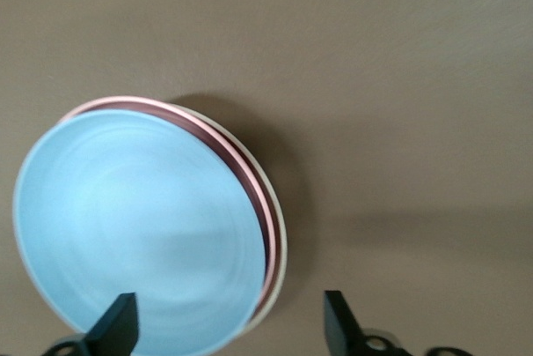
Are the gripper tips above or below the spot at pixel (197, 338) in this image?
above
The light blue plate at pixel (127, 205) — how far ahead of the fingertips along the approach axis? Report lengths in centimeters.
9.9cm
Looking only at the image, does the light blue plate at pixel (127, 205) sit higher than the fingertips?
yes
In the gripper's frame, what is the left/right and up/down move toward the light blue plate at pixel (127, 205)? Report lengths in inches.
3.3in to the left, 1.0in up
